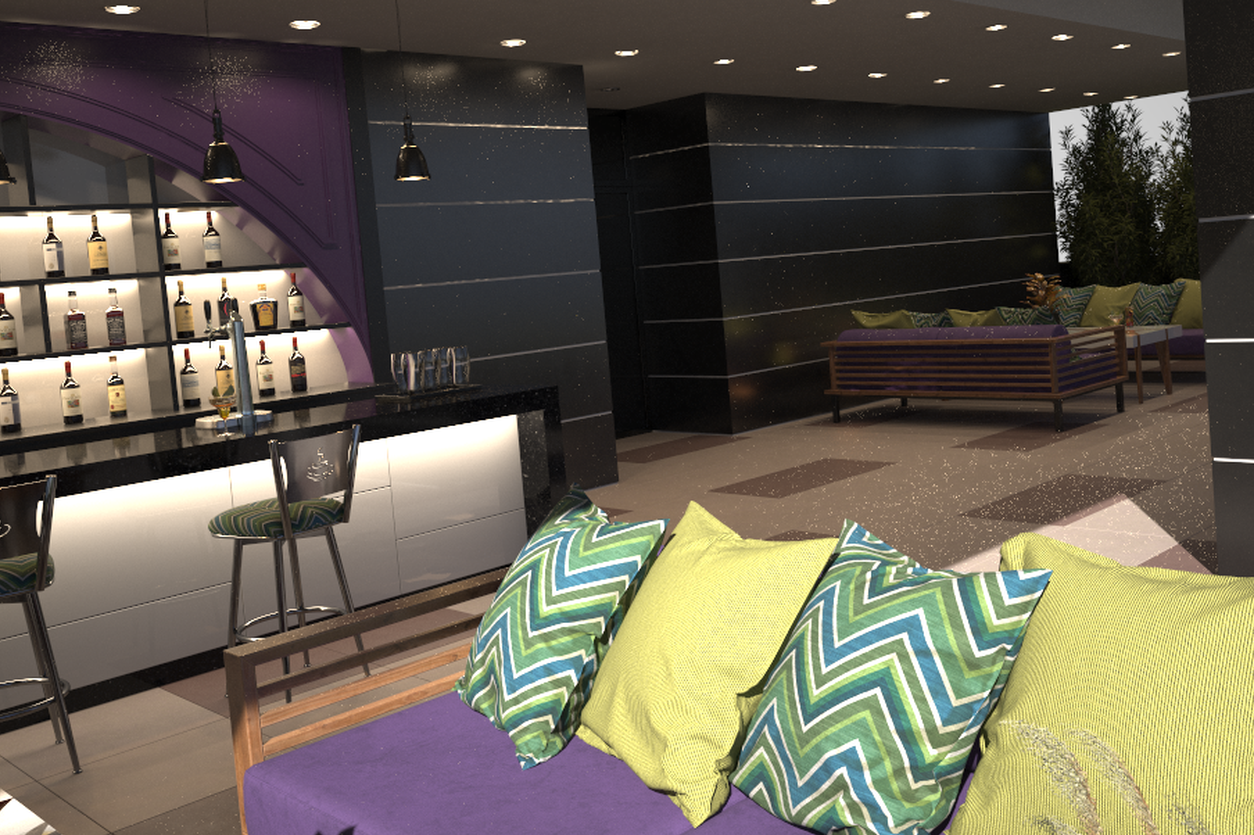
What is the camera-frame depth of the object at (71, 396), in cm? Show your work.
Edges: (66, 361), (73, 424)
Real size across the line of sight ~ 29.8 cm
Size in the image = sqrt((73 - 66)**2 + (424 - 361)**2) = 63 px
Focal length ~ 1230 px
Depth = focal length * real size / size in the image = 1230 * 29.8 / 63 = 581.8 cm
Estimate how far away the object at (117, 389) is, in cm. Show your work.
Edges: (112, 354), (118, 416)
Real size across the line of sight ~ 30.4 cm
Size in the image = sqrt((118 - 112)**2 + (416 - 354)**2) = 62 px
Depth = focal length * real size / size in the image = 1230 * 30.4 / 62 = 603.1 cm
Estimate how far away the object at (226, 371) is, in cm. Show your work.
Edges: (221, 344), (226, 397)
Real size across the line of sight ~ 27.7 cm
Size in the image = sqrt((226 - 221)**2 + (397 - 344)**2) = 53 px
Depth = focal length * real size / size in the image = 1230 * 27.7 / 53 = 642.8 cm
